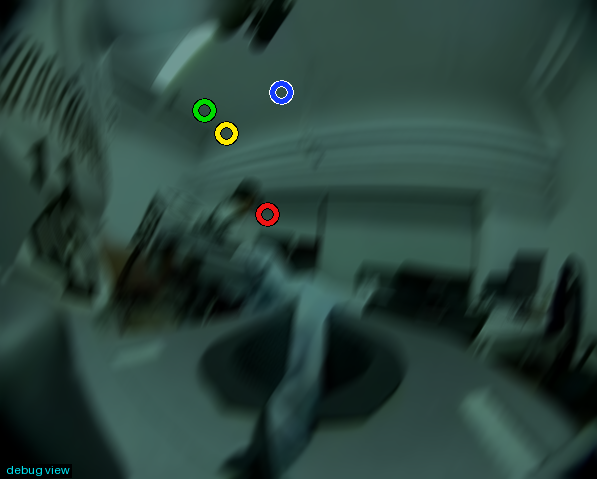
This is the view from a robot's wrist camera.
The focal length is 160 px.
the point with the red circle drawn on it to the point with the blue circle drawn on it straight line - 1.79 meters
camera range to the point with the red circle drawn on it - 2.27 meters
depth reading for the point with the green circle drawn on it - 2.14 meters
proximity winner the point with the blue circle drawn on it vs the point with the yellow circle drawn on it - the point with the blue circle drawn on it
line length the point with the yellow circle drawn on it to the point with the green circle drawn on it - 0.63 meters
